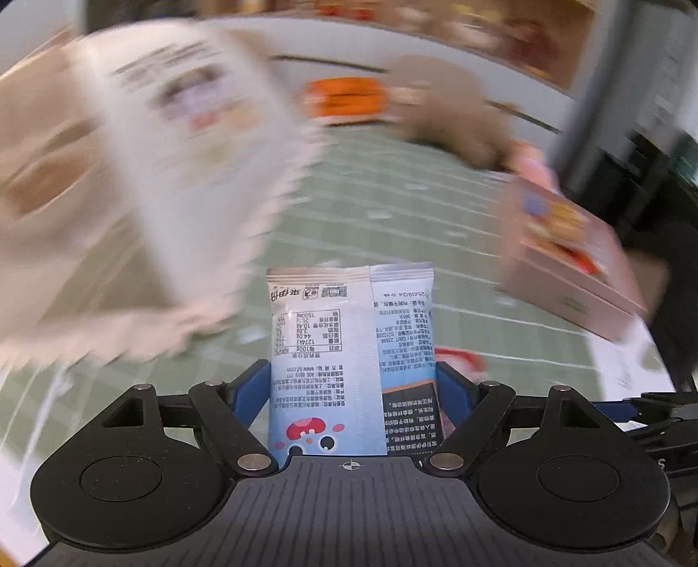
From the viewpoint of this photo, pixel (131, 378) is 204 mm away.
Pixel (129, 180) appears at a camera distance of 200 mm.
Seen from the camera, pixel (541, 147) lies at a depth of 1192 mm.
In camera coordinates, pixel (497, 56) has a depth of 1120 mm.
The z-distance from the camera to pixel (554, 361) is 285 mm.
